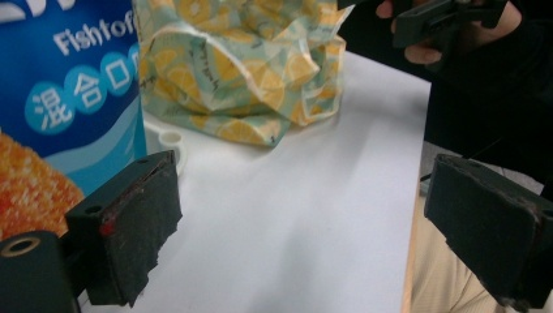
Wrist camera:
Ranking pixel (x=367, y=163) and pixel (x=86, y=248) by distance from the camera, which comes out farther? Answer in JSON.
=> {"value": "pixel (x=367, y=163)"}
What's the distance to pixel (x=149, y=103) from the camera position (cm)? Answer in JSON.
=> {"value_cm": 26.1}
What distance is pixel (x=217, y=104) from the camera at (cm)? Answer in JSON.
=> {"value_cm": 23.6}
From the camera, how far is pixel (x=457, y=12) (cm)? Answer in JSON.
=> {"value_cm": 19.7}
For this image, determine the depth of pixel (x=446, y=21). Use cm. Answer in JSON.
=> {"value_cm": 19.9}
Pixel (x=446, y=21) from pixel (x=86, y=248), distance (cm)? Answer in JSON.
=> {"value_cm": 24.2}
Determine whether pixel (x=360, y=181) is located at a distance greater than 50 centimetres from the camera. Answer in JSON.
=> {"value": false}
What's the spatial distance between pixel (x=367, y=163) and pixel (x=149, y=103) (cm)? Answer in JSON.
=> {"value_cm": 21.3}
